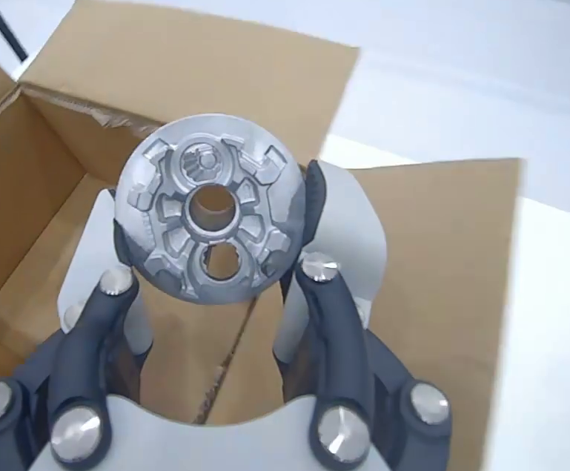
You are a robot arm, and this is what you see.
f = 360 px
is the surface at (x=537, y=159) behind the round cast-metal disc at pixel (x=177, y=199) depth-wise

yes

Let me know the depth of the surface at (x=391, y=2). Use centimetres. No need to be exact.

156 centimetres

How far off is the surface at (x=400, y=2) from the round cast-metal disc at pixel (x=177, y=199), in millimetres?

1887 millimetres

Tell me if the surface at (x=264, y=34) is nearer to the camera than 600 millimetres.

yes

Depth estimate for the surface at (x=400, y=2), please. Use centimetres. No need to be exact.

156 centimetres

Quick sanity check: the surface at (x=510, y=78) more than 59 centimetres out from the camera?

yes

